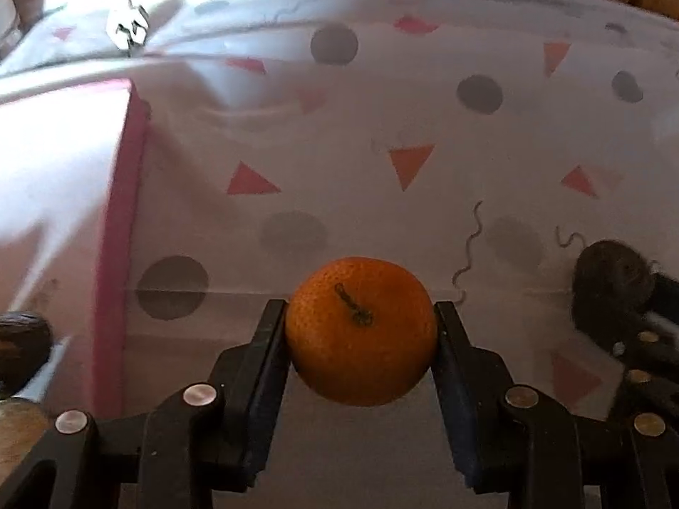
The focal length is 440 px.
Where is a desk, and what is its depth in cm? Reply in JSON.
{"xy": [363, 142], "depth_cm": 23.8}
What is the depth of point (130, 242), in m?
0.174
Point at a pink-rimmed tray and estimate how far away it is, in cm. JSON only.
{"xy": [124, 213], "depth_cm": 16.9}
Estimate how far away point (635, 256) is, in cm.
17.4
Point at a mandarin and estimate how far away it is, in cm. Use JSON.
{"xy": [360, 331], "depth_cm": 9.6}
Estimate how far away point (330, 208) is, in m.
0.203
